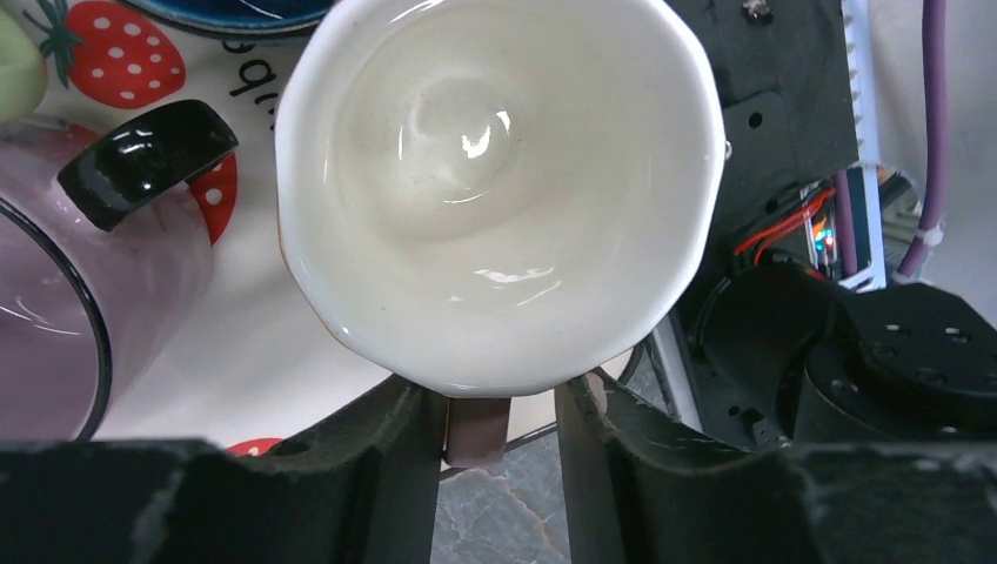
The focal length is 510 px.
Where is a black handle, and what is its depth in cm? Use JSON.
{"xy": [148, 159], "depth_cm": 11.3}
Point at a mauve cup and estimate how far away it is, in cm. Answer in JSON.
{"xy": [69, 317], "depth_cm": 18.9}
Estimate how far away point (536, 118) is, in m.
0.116
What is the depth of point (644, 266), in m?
0.106
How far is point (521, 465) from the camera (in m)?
0.263
